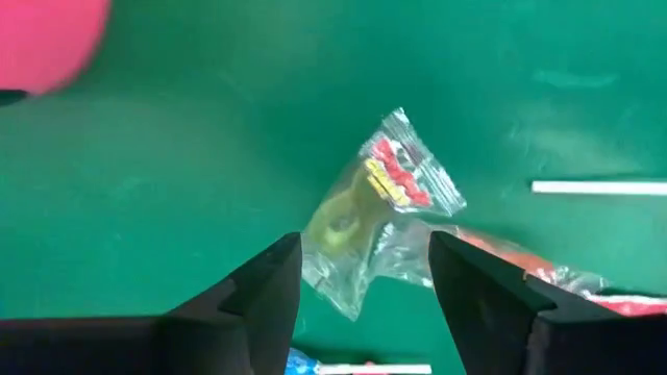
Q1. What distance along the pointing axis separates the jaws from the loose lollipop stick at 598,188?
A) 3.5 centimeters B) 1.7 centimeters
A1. B)

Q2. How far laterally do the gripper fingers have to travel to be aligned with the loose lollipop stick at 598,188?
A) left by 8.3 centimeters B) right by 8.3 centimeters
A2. B)

